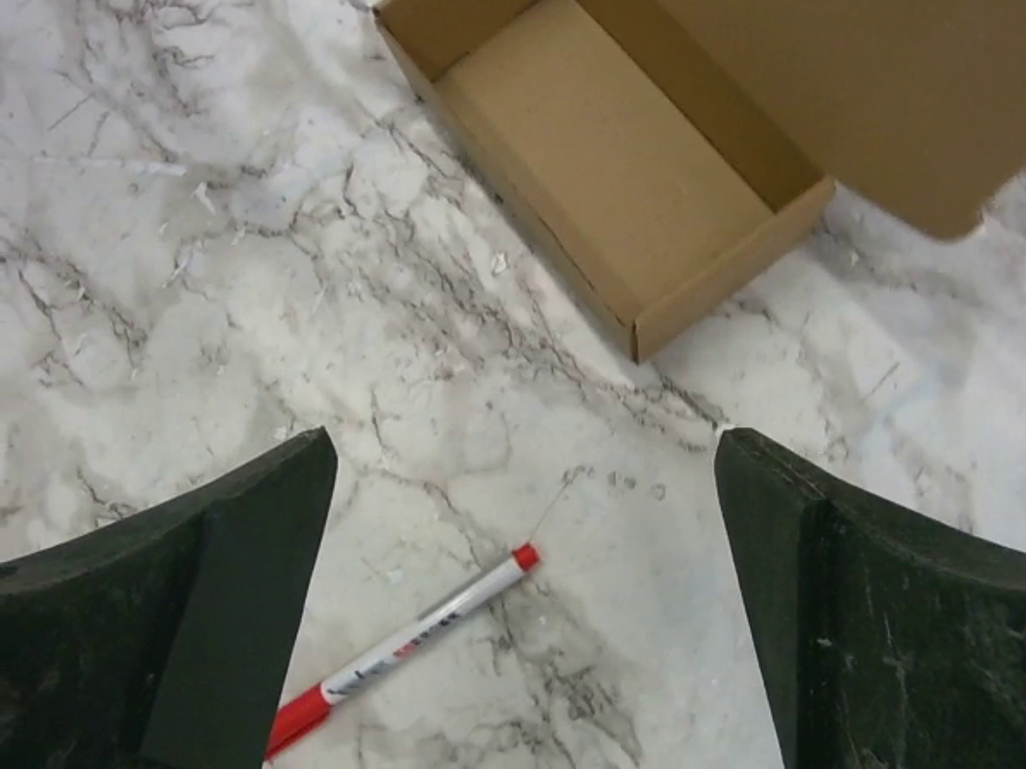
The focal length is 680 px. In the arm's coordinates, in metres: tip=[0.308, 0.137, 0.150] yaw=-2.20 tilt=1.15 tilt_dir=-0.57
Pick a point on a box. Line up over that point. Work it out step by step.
Box: pixel (664, 100)
Where the gripper would land: (578, 488)
Offset right in the picture ≈ 0.044 m
Offset up in the picture ≈ 0.174 m
Picture right, in the arm's axes = (cos(yaw), sin(yaw)) = (cos(-2.20), sin(-2.20)) = (-0.589, -0.808)
Picture up, in the arm's axes = (-sin(yaw), cos(yaw)) = (0.808, -0.589)
Move = offset right * picture right + offset up * picture up = 0.044 * (-0.589, -0.808) + 0.174 * (0.808, -0.589) = (0.115, -0.138) m
Goal = tip + move = (0.308, 0.137) + (0.115, -0.138) = (0.423, -0.001) m
Distance to move = sqrt(0.115^2 + (-0.138)^2) = 0.180 m
Lined up to begin with (within 0.02 m)? 0.180 >= 0.02, so no
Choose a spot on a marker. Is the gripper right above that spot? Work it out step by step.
Marker: pixel (307, 709)
Where the gripper would land: (578, 488)
Offset right in the picture ≈ -0.108 m
Offset up in the picture ≈ -0.085 m
Picture right, in the arm's axes = (cos(yaw), sin(yaw)) = (cos(-2.20), sin(-2.20)) = (-0.589, -0.808)
Picture up, in the arm's axes = (-sin(yaw), cos(yaw)) = (0.808, -0.589)
Move = offset right * picture right + offset up * picture up = -0.108 * (-0.589, -0.808) + (-0.085) * (0.808, -0.589) = (-0.005, 0.137) m
Goal = tip + move = (0.308, 0.137) + (-0.005, 0.137) = (0.303, 0.274) m
Distance to move = sqrt((-0.005)^2 + 0.137^2) = 0.137 m
Lined up (within 0.02 m)? 0.137 >= 0.02, so no
